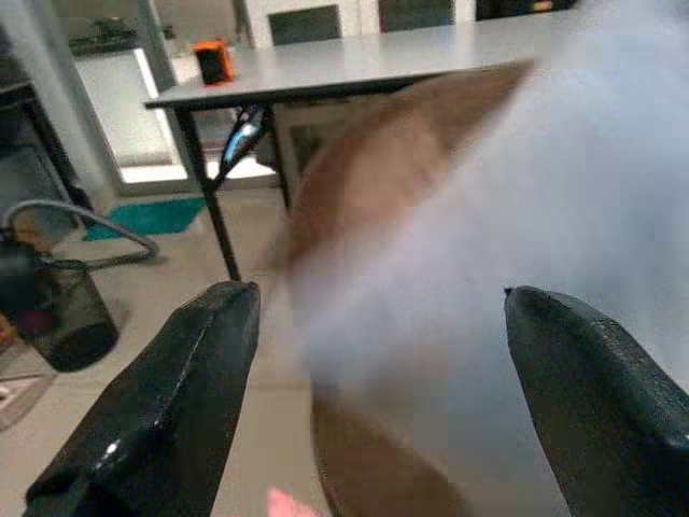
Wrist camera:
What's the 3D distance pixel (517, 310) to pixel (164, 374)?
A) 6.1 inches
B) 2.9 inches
B

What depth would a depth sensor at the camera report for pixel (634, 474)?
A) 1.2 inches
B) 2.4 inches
B

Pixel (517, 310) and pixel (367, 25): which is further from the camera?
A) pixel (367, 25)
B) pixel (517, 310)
A

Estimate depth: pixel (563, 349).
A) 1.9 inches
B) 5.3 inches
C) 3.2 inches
C

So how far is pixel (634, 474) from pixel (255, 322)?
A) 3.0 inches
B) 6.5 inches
A

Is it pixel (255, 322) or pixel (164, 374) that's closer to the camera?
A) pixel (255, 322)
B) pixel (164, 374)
B

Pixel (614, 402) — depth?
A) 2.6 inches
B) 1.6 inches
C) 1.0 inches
A

